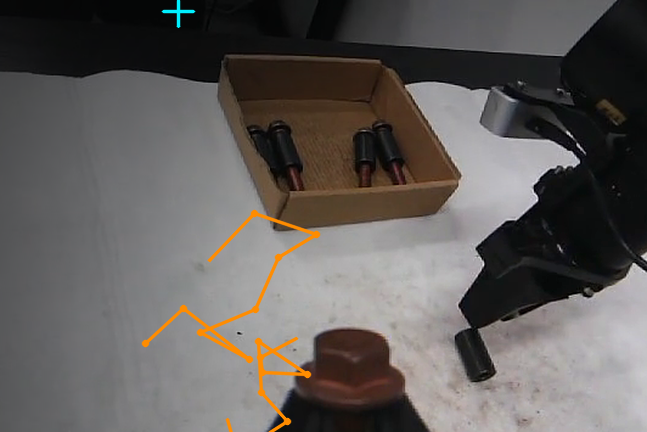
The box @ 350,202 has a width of 16.7 cm.
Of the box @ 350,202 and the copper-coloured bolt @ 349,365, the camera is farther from the box.
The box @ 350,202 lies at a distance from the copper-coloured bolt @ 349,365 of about 34.6 cm.
